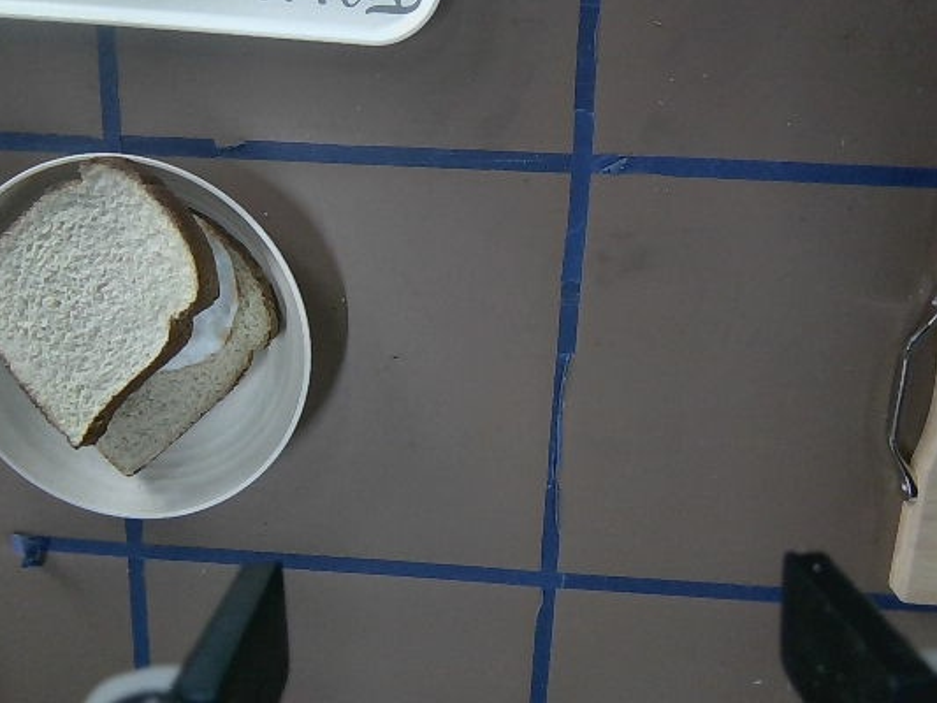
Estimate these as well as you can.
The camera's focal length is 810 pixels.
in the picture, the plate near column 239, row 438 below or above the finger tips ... above
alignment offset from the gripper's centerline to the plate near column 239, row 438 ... left: 0.140 m, then down: 0.056 m
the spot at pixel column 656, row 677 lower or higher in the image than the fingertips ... lower
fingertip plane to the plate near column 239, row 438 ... 0.289 m
